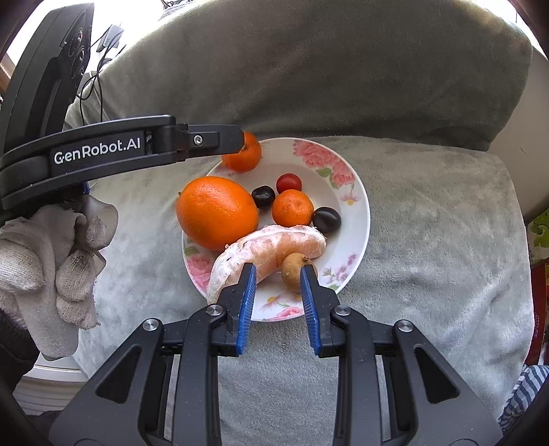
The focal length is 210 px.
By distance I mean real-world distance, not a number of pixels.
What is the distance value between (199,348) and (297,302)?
0.344ft

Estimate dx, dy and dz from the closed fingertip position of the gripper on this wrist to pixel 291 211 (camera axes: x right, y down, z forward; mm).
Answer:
(12, -41, 44)

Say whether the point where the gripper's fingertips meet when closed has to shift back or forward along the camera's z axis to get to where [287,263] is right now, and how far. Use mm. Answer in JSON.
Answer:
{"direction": "forward", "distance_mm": 19}

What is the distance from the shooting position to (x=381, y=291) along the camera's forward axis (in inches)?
6.13

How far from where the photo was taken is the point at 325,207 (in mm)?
174

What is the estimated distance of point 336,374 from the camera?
134 millimetres

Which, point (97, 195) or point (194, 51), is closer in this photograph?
point (194, 51)

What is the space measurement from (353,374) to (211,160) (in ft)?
0.92

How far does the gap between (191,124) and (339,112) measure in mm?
213

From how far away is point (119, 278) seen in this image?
24.3 cm

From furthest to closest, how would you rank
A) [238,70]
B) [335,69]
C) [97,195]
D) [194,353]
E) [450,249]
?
[97,195], [238,70], [335,69], [450,249], [194,353]

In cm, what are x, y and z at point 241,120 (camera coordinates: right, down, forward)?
(-4.6, -13.0, 26.4)

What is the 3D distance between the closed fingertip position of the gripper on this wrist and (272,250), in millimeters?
22

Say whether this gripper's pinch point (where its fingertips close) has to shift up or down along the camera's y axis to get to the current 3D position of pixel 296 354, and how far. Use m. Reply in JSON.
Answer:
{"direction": "down", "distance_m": 0.082}

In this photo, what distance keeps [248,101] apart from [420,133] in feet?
0.72

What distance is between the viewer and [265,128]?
10.52 inches

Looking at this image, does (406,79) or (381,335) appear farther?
(406,79)

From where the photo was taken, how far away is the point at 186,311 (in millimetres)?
196

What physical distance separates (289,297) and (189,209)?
10.6cm

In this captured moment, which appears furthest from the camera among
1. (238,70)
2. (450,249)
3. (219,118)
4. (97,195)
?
(97,195)

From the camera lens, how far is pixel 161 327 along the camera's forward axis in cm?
6.4

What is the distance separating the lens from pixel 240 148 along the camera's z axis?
0.413ft

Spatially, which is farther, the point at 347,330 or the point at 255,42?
the point at 255,42

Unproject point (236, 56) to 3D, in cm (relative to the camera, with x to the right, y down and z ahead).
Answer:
(-4.2, -16.8, 17.3)

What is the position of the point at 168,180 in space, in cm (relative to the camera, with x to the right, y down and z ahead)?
(-16.0, -5.3, 28.5)

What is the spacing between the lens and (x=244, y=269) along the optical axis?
11.5 centimetres

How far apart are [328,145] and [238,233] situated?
0.14 metres
